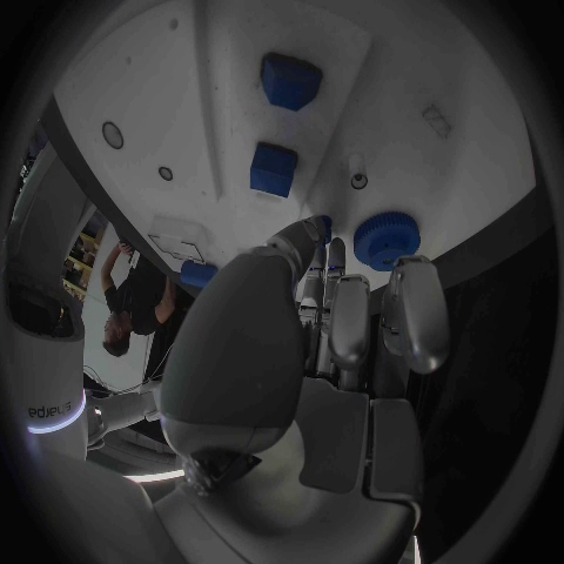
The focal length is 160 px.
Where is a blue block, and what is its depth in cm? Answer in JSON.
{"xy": [273, 167], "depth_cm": 7.0}
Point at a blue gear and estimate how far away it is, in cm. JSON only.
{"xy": [384, 237], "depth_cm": 10.7}
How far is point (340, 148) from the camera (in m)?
0.074
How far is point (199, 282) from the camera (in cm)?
24.1
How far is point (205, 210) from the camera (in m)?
0.137
